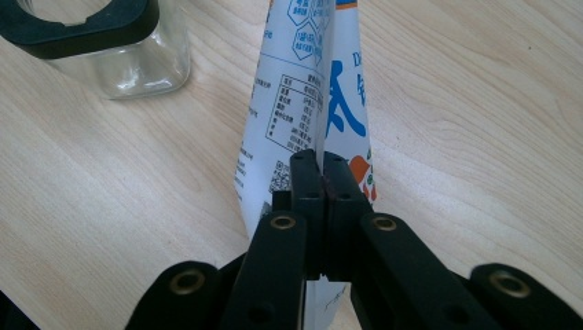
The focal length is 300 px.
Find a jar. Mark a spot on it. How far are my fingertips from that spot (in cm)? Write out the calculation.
Where the fingertips would meet: pixel (314, 188), depth ≈ 11.2 cm
Jar: pixel (117, 47), depth ≈ 15.2 cm
Forward = object depth - fingertip depth = 15.2 - 11.2 = 4.0 cm
Right of the fingertips ≈ -9.8 cm
Down from the fingertips ≈ -6.9 cm
Straight-line distance = √(forward² + right² + down²) = √(4.0² + (-9.8)² + (-6.9)²) = 12.6 cm
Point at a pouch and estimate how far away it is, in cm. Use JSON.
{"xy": [303, 103], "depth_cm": 12.4}
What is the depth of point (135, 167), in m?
0.211
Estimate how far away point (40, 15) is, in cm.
22.4
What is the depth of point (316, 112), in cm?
12.1
